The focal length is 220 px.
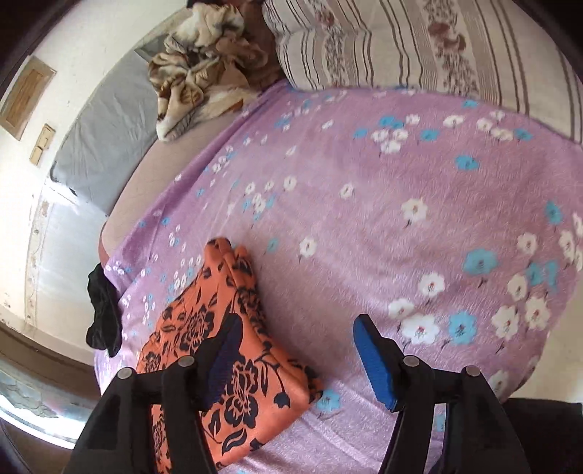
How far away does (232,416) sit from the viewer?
153mm

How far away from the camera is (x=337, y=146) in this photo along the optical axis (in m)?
0.283

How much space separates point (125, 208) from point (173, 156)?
22.2 centimetres

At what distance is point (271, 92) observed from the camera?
50.1 centimetres

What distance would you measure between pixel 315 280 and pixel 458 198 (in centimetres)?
15.4

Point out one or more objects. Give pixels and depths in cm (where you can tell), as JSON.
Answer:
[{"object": "orange garment", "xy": [257, 370], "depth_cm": 15.7}, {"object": "black garment", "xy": [104, 314]}, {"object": "blanket", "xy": [204, 66]}]

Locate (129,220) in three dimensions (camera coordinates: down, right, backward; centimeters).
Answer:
(-11.0, -48.9, -52.2)

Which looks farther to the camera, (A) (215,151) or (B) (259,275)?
(A) (215,151)

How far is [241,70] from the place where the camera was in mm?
424

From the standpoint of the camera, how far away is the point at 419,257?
0.512 feet

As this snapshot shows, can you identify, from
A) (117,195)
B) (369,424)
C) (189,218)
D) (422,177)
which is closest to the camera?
(369,424)

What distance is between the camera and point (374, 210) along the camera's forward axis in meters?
0.202

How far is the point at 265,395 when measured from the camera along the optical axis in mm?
143

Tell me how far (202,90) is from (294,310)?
25.34 inches

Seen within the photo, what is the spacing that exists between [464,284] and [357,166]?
0.588 ft

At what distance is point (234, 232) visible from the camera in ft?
1.143

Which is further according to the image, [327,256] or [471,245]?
[327,256]

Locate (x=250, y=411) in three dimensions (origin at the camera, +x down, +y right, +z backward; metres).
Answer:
(0.122, -0.036, -0.145)
